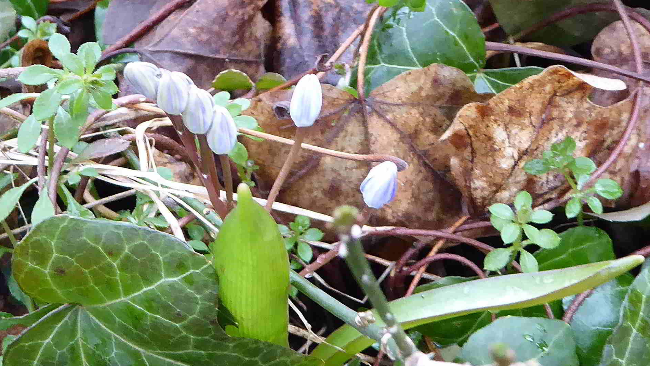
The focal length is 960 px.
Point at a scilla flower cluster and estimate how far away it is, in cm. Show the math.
Position in the image: (225, 125)
Endpoints: (123, 73), (397, 174)
Size in the image = sqrt((397 - 123)^2 + (174 - 73)^2) = 292 px
Physical size: about 4.9 cm
Depth = focal length * physical size / size in the image = 960 * 4.9 / 292 = 16.1 cm
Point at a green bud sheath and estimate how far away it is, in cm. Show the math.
Position in the image: (253, 271)
Endpoints: (240, 186), (263, 340)
Size in the image = sqrt((263 - 240)^2 + (340 - 186)^2) = 156 px
Physical size: about 2.6 cm
Depth = focal length * physical size / size in the image = 960 * 2.6 / 156 = 16.0 cm
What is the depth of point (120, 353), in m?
0.173
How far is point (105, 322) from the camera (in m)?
0.172
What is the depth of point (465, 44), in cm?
22.3
